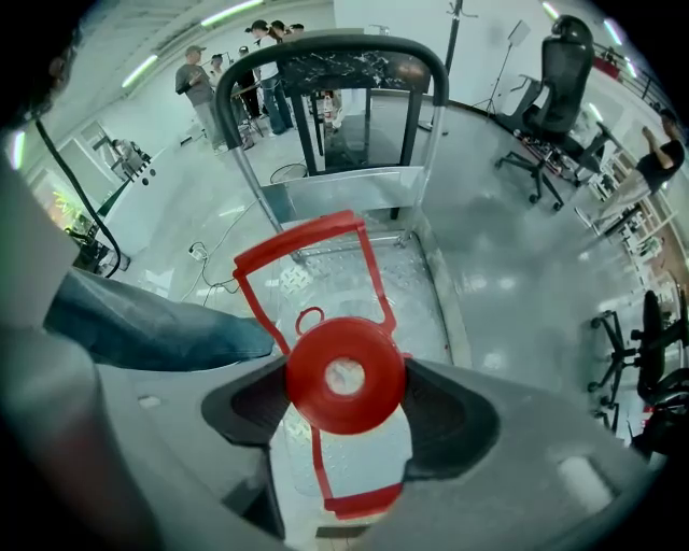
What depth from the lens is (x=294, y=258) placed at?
0.68m

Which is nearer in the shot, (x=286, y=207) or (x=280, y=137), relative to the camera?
(x=286, y=207)

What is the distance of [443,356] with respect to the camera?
19.33 inches

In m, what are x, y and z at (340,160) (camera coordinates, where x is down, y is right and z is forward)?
(-0.599, -0.034, 0.718)

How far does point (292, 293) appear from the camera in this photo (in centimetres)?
63.5

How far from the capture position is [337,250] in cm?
69.0

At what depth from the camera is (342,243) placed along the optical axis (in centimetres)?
68.5

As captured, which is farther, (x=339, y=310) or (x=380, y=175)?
(x=339, y=310)

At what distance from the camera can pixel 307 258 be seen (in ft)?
2.27

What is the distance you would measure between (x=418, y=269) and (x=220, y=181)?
217.5 centimetres

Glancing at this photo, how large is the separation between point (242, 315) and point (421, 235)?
934 millimetres

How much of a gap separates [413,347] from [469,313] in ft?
0.71

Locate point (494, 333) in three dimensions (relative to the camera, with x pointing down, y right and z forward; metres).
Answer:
(0.173, 0.475, 0.406)

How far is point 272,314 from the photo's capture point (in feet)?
2.11

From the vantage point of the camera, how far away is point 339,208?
19.23 inches

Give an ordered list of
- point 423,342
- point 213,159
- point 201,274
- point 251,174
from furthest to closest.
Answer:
point 213,159, point 201,274, point 423,342, point 251,174

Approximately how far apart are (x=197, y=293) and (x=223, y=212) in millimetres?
748

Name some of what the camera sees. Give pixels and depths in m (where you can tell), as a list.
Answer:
- water jug [341,465]
- cart [424,273]: 0.628 m
